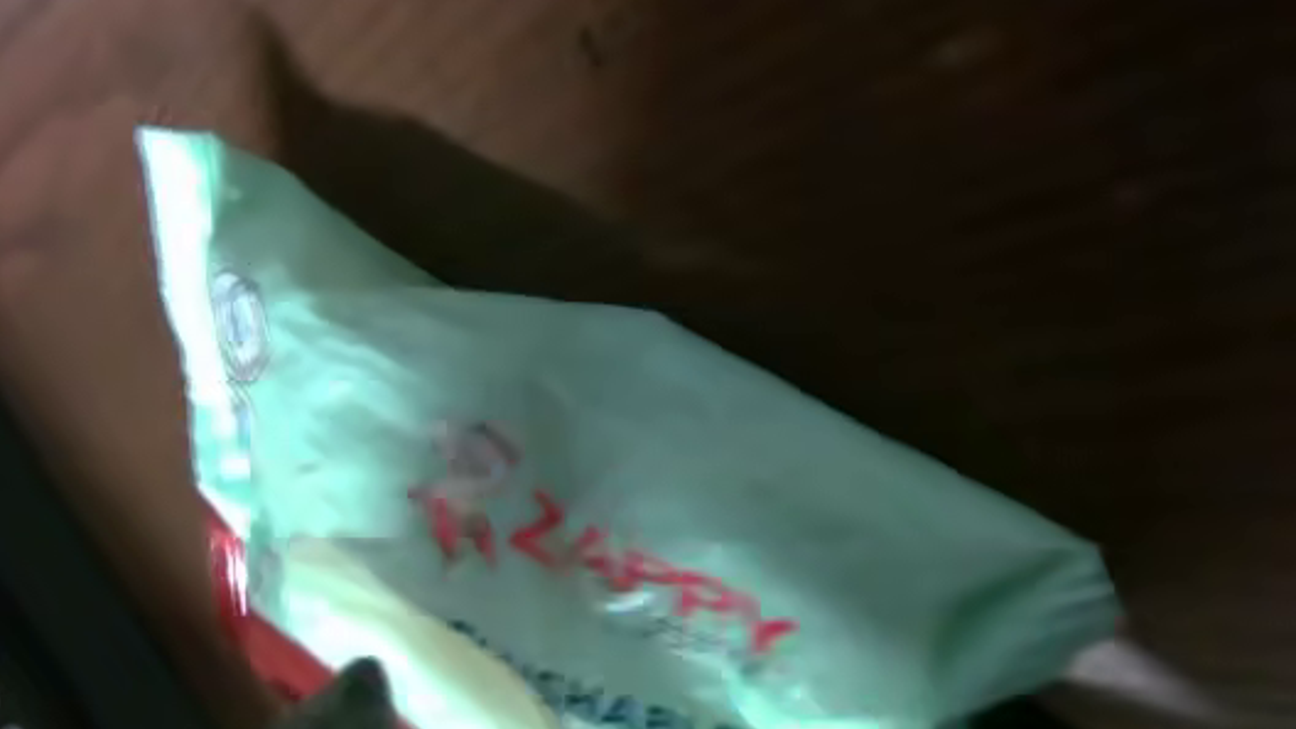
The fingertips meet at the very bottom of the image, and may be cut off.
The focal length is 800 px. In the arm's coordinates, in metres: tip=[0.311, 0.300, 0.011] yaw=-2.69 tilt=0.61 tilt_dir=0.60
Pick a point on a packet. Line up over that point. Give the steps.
Packet: pixel (754, 590)
Spot straight below the gripper: (634, 718)
Gap right in the image ≈ 0.014 m
Gap up in the image ≈ 0.027 m
Image right, in the arm's axes = (cos(yaw), sin(yaw)) = (cos(-2.69), sin(-2.69)) = (-0.900, -0.436)
Image up, in the arm's axes = (-sin(yaw), cos(yaw)) = (0.436, -0.900)
Move = gap right * image right + gap up * image up = 0.014 * (-0.900, -0.436) + 0.027 * (0.436, -0.900) = (-0.001, -0.030) m
New position = tip + move = (0.311, 0.300) + (-0.001, -0.030) = (0.310, 0.270) m
Distance to move = sqrt((-0.001)^2 + (-0.030)^2) = 0.030 m
Lined up to begin with (within 0.02 m)? 0.030 >= 0.02, so no
